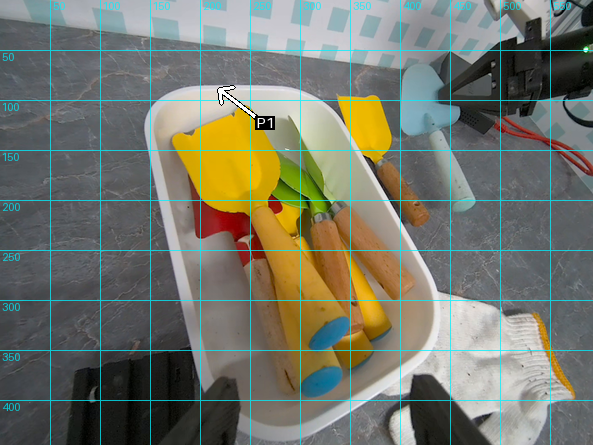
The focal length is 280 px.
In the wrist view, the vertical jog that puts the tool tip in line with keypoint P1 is 0.08 m up.
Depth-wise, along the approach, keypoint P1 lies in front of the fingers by 0.20 m.
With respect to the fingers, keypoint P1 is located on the left.
